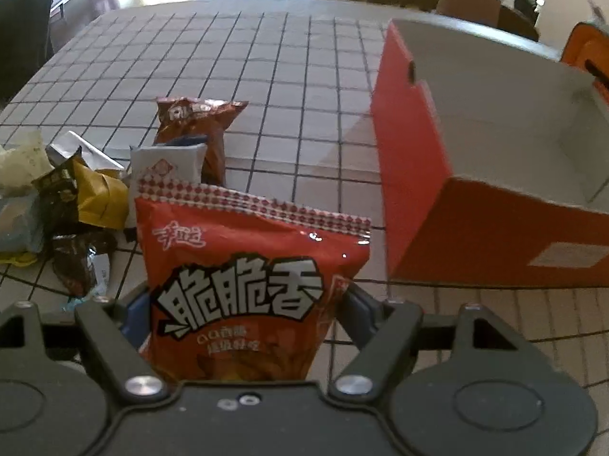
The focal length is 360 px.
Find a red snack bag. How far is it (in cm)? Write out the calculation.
Pixel: (249, 281)
Opposite edges: (146, 277), (336, 303)
Apparent span = sqrt((336 - 146)^2 + (303 - 277)^2) = 192 px
Real span ≈ 6.8 cm
Distance = focal length * real span / apparent span = 360 * 6.8 / 192 = 12.8 cm
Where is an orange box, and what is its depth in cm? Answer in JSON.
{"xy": [416, 181], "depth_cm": 20.6}
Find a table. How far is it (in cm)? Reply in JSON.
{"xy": [239, 67], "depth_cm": 42.3}
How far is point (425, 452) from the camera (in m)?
0.037
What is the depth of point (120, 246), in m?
0.268
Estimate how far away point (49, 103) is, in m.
0.404
